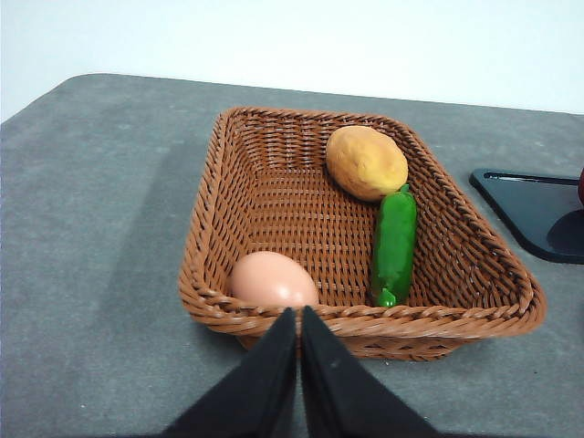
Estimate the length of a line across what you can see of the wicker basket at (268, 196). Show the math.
Actual span ≈ 19.2 cm
Opposite edges: (192, 221), (505, 247)
Apparent span = √((505 − 192)² + (247 − 221)²) = 314 px
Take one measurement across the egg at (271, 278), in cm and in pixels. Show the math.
Actual span ≈ 4.9 cm
Opposite edges: (231, 277), (312, 279)
Apparent span = √((312 − 231)² + (279 − 277)²) = 81 px
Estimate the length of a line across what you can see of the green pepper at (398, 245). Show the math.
Actual span ≈ 2.9 cm
Opposite edges: (373, 243), (413, 247)
Apparent span = √((413 − 373)² + (247 − 243)²) = 40 px
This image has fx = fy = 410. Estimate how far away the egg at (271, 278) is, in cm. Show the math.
Depth = focal length × actual span / apparent span = 410 × 4.9 / 81 = 24.8 cm
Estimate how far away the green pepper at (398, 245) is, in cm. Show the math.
Depth = focal length × actual span / apparent span = 410 × 2.9 / 40 = 29.7 cm
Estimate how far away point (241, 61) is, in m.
0.672
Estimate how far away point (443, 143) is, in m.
0.572
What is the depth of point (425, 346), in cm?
24.0
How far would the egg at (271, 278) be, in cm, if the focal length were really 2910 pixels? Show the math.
Depth = focal length × actual span / apparent span = 2910 × 4.9 / 81 = 176.0 cm
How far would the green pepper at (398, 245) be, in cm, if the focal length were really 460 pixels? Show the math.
Depth = focal length × actual span / apparent span = 460 × 2.9 / 40 = 33.4 cm
